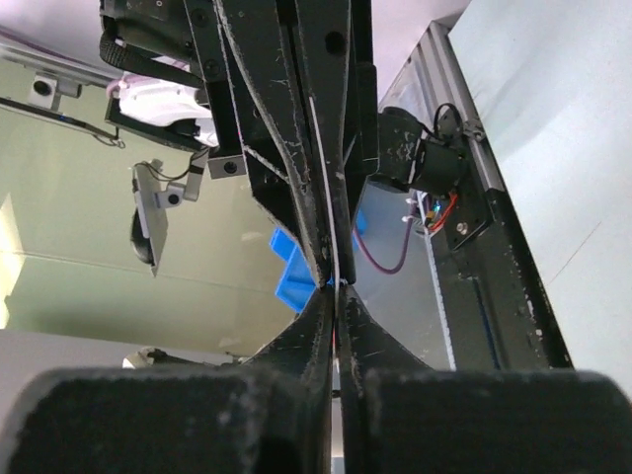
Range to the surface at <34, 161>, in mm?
1333 mm or so.
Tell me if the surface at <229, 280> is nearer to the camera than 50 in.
No
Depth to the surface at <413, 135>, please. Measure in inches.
Estimated at 18.7 in.
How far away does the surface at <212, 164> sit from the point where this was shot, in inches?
Its depth is about 7.7 in.
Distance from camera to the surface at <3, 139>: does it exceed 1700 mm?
No
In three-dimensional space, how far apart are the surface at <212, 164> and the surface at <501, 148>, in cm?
My estimate is 38.8 cm.
